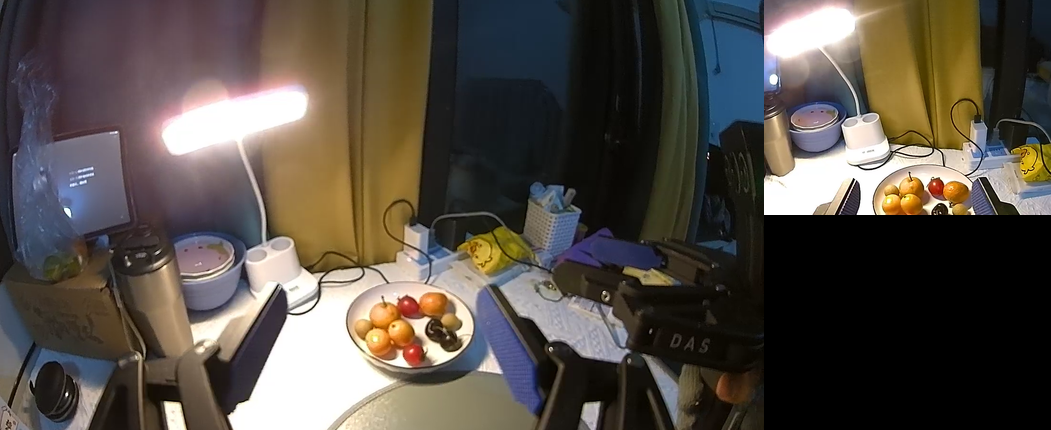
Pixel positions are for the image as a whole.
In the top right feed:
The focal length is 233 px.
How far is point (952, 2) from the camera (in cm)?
36.5
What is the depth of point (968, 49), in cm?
39.4
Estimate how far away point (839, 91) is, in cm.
50.3
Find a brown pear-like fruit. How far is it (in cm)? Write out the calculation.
Pixel: (911, 185)
Edges: (901, 181), (921, 196)
Size in pixels = √((921 - 901)² + (196 - 181)²) = 25 px
Actual size ≈ 4.3 cm
Depth = focal length × actual size / size in pixels = 233 × 4.3 / 25 = 40.1 cm
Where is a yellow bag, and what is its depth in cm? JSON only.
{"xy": [1047, 162], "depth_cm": 37.0}
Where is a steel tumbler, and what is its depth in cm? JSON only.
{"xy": [772, 134], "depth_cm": 39.1}
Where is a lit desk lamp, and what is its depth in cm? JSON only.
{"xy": [812, 29], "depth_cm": 30.7}
